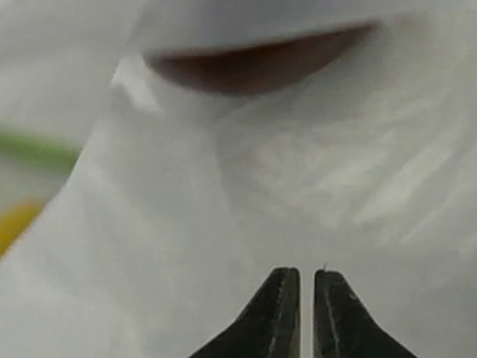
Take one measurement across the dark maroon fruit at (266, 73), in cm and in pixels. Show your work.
Real span: about 1.5 cm
Edge pixels: (262, 46), (270, 91)
Apparent span = sqrt((270 - 262)^2 + (91 - 46)^2) = 46 px
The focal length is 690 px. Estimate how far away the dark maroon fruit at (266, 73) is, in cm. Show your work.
Distance = focal length * real span / apparent span = 690 * 1.5 / 46 = 22.5 cm
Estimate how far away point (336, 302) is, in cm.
12.0
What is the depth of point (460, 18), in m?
0.228
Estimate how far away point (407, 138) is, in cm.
22.2
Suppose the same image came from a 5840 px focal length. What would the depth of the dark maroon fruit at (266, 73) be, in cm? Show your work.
Distance = focal length * real span / apparent span = 5840 * 1.5 / 46 = 190.4 cm
